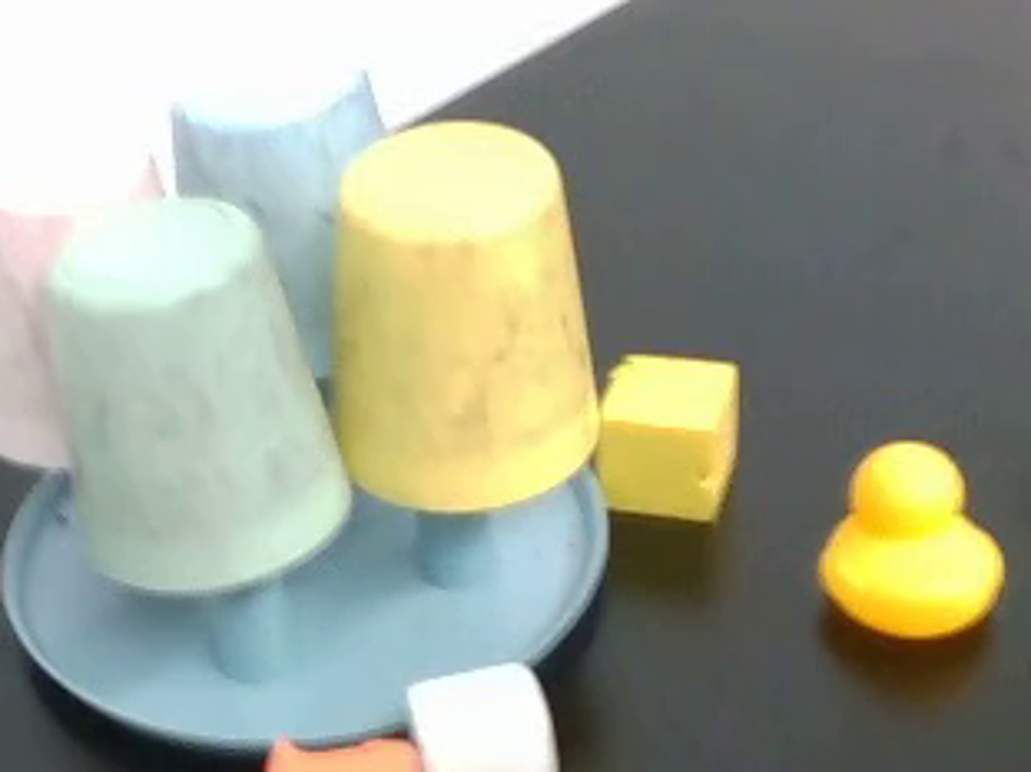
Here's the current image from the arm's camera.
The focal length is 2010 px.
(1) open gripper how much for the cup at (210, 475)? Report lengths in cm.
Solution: 7.1
